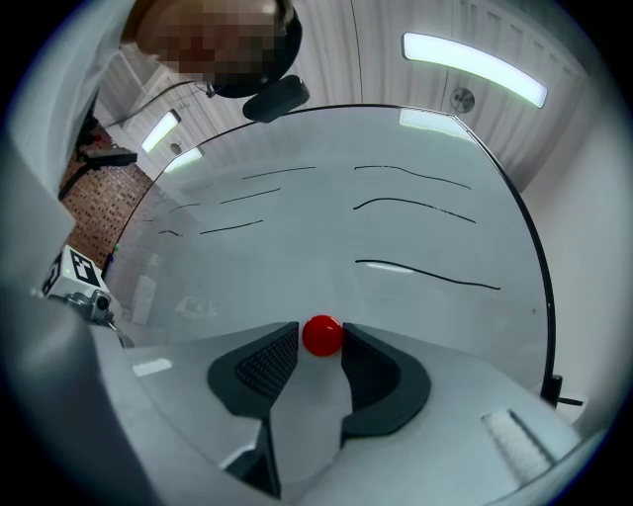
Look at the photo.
Guess how far the small red round magnet near (321, 336) is from the lens. Reply in plain English. Roughly 9.7 centimetres.
From this vantage point, how far off is the whiteboard near (396, 228)? Reply in plain English. Depth: 14.0 centimetres.
what is distance between the spot at pixel (253, 190) and the small red round magnet near (321, 336)
Reply in plain English. It comes to 21.5 centimetres.
